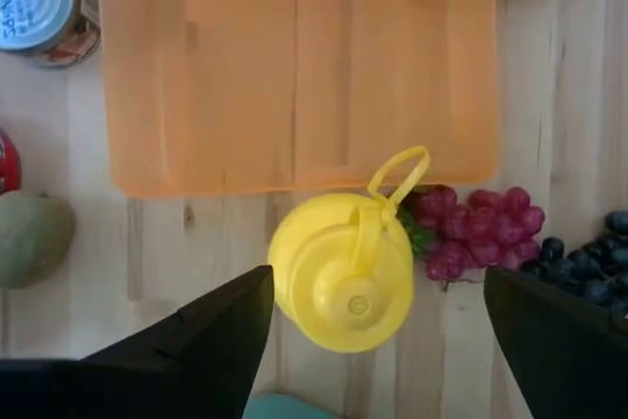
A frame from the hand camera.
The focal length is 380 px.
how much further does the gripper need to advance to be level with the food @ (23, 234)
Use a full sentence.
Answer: The axial distance from the jaws to the food @ (23, 234) is 13.5 centimeters.
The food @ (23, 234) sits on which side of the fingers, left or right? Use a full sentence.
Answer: For alignment with the food @ (23, 234), the direction of travel is left.
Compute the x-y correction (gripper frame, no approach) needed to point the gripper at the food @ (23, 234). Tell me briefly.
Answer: You'd move 23.1 centimeters to the left and 4.5 centimeters down.
